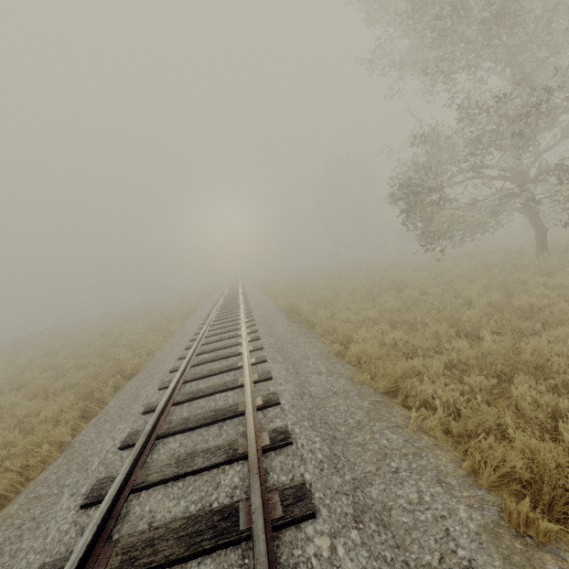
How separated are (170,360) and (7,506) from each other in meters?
4.84

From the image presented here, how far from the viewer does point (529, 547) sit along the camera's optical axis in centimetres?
224

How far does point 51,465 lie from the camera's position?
4.81 metres

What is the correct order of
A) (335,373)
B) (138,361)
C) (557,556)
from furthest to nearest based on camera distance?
(138,361) > (335,373) > (557,556)

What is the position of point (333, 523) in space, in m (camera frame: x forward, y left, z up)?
(2.51, -0.42, -2.04)

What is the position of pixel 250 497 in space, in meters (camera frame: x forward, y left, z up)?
(2.89, 0.34, -2.09)

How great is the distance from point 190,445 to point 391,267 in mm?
21278

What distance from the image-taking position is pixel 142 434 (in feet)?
14.0

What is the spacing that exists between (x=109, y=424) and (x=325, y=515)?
497 centimetres

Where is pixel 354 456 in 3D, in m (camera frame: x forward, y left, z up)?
(3.47, -0.82, -2.02)

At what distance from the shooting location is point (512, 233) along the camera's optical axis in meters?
27.9

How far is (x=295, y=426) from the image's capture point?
4046 millimetres

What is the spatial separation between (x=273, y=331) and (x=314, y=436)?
647 centimetres

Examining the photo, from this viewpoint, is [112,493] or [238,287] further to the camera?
[238,287]

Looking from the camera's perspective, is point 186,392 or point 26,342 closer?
point 186,392

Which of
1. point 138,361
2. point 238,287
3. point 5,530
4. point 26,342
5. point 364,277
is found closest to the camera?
point 5,530

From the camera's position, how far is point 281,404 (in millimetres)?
4728

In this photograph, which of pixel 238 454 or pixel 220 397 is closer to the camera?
pixel 238 454

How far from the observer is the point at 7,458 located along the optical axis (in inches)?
231

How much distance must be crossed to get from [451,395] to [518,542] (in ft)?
8.83

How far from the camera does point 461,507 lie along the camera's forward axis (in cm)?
261

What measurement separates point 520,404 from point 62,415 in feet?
29.4

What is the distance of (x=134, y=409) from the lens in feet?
19.3
